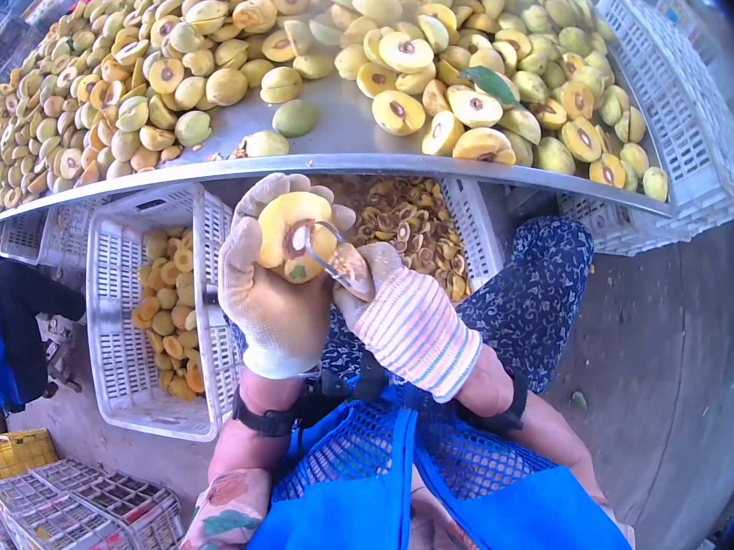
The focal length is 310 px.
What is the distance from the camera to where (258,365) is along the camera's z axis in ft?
0.700

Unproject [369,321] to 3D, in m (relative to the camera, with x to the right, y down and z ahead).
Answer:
(0.002, 0.032, 0.209)

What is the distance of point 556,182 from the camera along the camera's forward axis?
32.7 centimetres

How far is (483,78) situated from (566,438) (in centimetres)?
42.8

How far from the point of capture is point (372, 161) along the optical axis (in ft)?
1.115

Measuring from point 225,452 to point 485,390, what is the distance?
24.5 cm

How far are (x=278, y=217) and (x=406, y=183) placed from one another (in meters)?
0.571

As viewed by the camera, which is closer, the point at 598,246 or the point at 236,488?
the point at 236,488

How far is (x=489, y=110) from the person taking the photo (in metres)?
0.317

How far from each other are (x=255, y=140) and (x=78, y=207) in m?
0.906

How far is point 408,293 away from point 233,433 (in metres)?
0.206

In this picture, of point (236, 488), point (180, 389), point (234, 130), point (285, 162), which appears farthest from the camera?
point (180, 389)

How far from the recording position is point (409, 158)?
0.337 meters

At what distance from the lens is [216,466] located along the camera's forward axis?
0.819 feet

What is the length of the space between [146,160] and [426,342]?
0.512 meters

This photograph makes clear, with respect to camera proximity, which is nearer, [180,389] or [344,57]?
[344,57]

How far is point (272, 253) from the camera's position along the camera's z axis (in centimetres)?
20.2

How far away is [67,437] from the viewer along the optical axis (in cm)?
70.0

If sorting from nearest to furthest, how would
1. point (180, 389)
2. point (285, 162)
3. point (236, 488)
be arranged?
point (236, 488)
point (285, 162)
point (180, 389)

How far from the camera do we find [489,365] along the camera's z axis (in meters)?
0.220

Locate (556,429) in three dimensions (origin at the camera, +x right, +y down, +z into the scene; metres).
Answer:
(0.185, 0.143, 0.226)

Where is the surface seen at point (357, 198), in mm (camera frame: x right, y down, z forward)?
(-21, -182, 722)
